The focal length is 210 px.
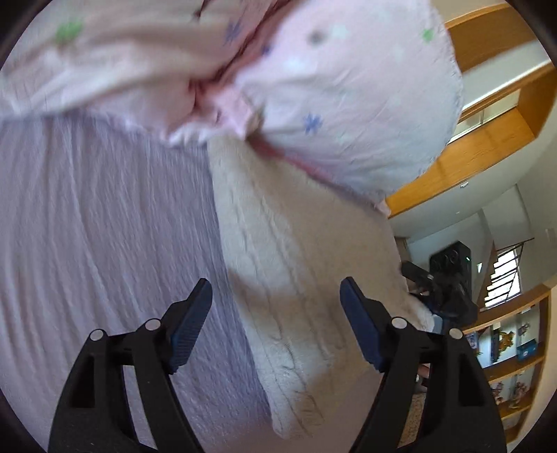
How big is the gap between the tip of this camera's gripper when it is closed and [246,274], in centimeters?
2.2

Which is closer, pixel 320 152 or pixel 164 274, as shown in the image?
pixel 164 274

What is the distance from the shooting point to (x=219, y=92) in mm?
155

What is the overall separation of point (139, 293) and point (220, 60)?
0.171 meters

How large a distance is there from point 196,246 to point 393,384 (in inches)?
5.20

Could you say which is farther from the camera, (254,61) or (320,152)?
(320,152)

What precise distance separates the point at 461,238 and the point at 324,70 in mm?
4150

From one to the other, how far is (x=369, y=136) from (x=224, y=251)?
0.213m

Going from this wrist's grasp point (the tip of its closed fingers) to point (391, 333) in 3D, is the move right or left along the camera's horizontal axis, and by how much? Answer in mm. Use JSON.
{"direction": "right", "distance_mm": 43}

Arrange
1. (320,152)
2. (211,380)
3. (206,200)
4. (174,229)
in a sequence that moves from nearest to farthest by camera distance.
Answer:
(211,380) → (174,229) → (206,200) → (320,152)

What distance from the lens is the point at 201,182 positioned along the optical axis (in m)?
0.159

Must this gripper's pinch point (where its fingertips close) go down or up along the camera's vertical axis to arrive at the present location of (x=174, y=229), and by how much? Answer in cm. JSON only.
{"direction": "up", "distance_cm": 3.2}

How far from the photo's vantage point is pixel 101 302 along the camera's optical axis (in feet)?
0.258

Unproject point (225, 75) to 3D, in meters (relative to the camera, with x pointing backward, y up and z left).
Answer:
(-0.144, 0.127, 0.044)

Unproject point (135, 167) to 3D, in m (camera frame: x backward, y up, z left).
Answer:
(-0.122, 0.041, 0.100)

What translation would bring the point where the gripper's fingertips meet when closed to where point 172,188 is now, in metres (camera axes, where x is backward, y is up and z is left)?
(-0.009, 0.062, 0.076)

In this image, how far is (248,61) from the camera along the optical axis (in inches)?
5.71

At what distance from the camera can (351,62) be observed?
0.154m

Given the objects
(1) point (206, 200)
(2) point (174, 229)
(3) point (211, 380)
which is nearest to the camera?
(3) point (211, 380)

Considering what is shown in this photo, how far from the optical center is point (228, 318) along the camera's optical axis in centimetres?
12.8

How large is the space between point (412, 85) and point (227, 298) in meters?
0.293

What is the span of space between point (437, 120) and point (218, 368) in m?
0.397

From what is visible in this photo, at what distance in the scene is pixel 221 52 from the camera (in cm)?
11.8

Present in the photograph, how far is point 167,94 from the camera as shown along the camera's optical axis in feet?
0.366

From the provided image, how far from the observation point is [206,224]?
14.8cm

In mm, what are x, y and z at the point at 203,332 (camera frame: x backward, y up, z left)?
(-113, -65, 46)
